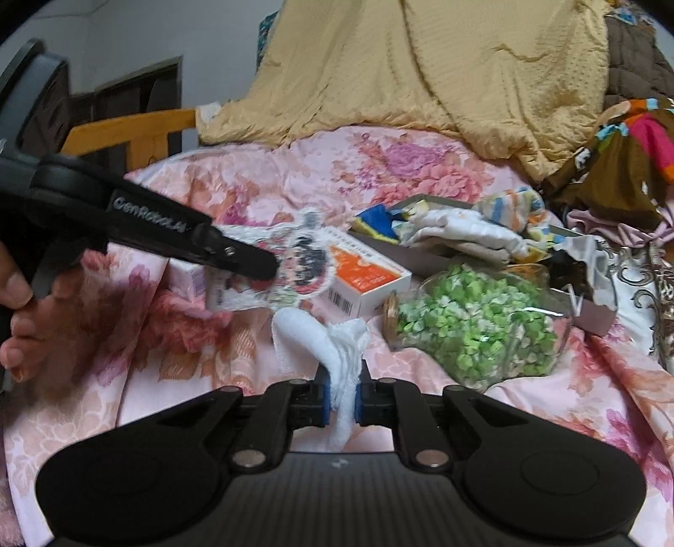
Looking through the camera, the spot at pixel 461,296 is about twenty-six centimetres away.
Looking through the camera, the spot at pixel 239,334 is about twenty-one centimetres away.
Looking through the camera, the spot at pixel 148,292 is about twenty-two centimetres away.
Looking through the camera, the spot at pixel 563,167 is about forty-nine centimetres away.
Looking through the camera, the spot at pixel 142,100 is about one hundred thirty-one centimetres away.
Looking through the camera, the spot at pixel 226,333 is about twenty-two centimetres away.
